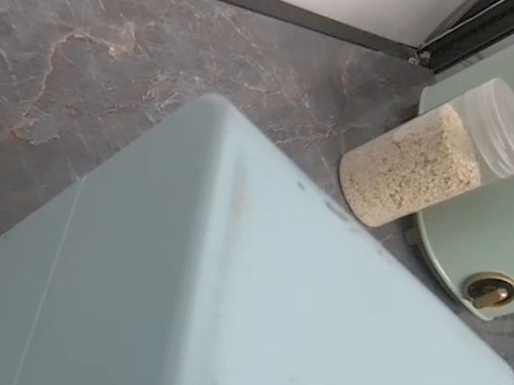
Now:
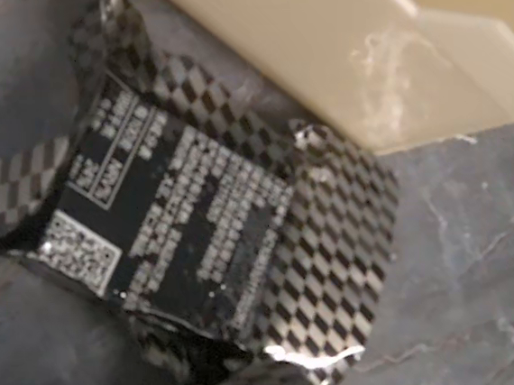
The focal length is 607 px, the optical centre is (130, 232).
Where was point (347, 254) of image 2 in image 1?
out of view
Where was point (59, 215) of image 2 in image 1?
out of view
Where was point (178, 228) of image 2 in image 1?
out of view
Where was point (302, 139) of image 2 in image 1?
out of view
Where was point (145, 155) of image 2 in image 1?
out of view
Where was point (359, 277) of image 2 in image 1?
out of view
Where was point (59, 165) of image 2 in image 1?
out of view
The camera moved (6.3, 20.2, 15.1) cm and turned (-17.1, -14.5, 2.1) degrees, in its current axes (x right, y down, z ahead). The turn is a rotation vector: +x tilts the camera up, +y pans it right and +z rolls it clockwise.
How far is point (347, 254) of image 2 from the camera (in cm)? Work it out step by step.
In image 1: out of view, so can't triangulate
Estimated depth ~ 12.2 cm
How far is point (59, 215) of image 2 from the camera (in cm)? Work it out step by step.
In image 1: out of view, so can't triangulate
Estimated depth ~ 9.5 cm
